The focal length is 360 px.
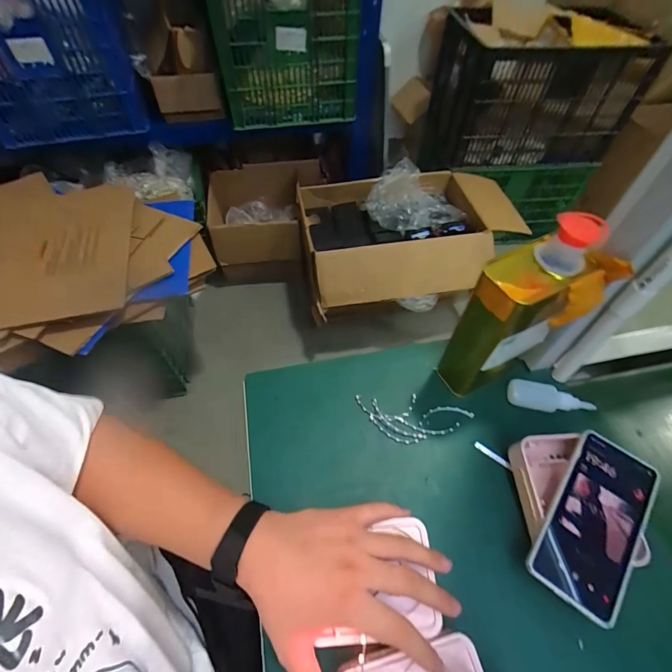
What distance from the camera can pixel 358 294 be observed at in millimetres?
1296

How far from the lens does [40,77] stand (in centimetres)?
101.2

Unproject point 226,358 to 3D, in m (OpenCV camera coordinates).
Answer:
(-0.396, 0.080, 1.297)

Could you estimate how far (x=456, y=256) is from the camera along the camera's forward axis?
4.042 feet

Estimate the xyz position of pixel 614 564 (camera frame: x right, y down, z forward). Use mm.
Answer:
(264, 217, 341)

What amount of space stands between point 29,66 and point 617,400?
1.599 metres

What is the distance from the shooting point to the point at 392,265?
1243 millimetres

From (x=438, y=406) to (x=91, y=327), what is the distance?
80.7 cm

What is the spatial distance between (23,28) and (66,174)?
0.470 metres

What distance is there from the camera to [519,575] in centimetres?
40.1

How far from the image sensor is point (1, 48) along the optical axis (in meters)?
0.950

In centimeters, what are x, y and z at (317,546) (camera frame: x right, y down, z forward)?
(-1.7, 19.2, 32.7)

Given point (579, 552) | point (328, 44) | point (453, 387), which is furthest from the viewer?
point (328, 44)

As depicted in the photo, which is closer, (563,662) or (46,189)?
(563,662)

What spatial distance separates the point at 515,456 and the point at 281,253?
4.041 ft

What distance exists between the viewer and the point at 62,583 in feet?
0.828

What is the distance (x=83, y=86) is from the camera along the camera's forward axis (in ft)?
3.624

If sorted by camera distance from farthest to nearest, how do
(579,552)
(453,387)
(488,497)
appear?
(453,387) → (488,497) → (579,552)

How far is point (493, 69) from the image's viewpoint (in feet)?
3.707

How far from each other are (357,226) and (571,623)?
1.311m

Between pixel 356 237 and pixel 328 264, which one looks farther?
pixel 356 237

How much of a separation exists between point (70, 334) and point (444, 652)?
0.926 m

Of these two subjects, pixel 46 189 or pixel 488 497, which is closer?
pixel 488 497
